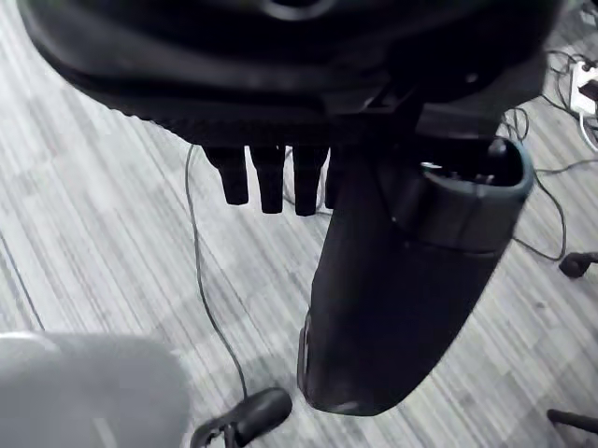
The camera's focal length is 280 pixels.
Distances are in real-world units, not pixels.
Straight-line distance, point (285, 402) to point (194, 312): 253 millimetres.
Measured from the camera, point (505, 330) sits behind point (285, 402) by 192 millimetres.
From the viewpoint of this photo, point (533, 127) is 1004 millimetres away.
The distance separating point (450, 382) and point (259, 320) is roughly 473 millimetres.
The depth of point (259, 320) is 615 millimetres.
